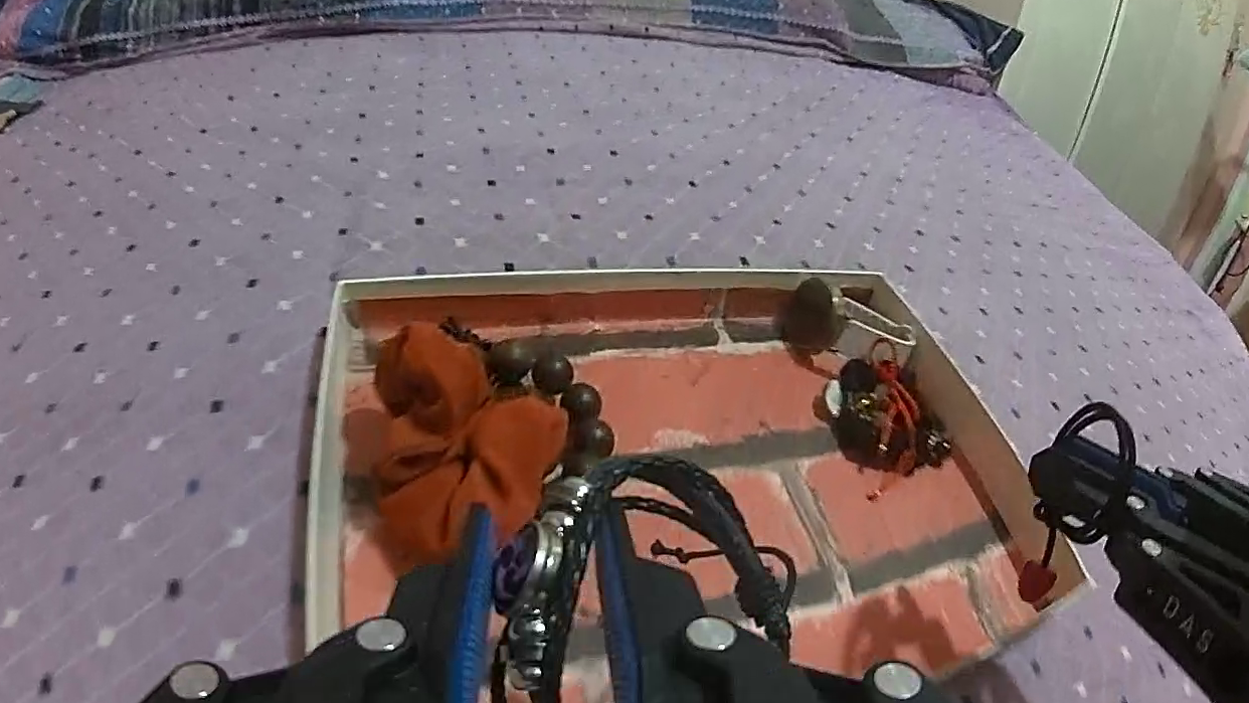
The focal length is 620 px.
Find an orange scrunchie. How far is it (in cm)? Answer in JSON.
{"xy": [459, 447], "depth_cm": 21.7}
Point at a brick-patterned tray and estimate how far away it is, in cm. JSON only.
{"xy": [911, 573], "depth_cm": 23.6}
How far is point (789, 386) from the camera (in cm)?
32.1
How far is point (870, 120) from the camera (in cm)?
70.1
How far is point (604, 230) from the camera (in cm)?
41.1
